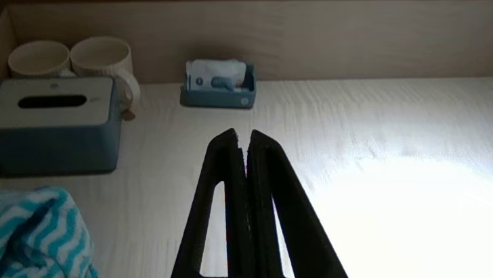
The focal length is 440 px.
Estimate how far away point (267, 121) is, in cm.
69.4
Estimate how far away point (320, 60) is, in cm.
74.9
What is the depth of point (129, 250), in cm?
52.5
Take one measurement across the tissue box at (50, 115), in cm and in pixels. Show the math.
Actual size ≈ 12.9 cm
Endpoints: (49, 79), (52, 174)
Apparent size = √((52 - 49)² + (174 - 79)²) = 95 px
